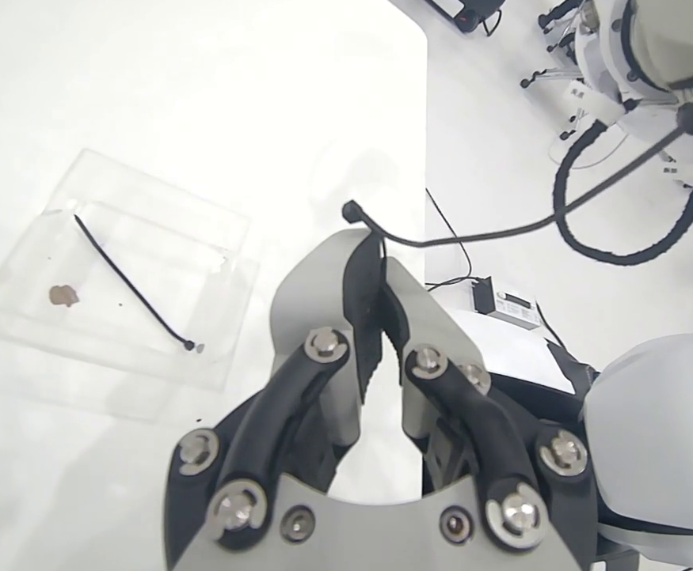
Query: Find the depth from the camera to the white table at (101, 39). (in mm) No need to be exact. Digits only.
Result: 274
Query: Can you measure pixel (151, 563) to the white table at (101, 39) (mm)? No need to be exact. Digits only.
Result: 339
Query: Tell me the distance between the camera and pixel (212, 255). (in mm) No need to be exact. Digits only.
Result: 260
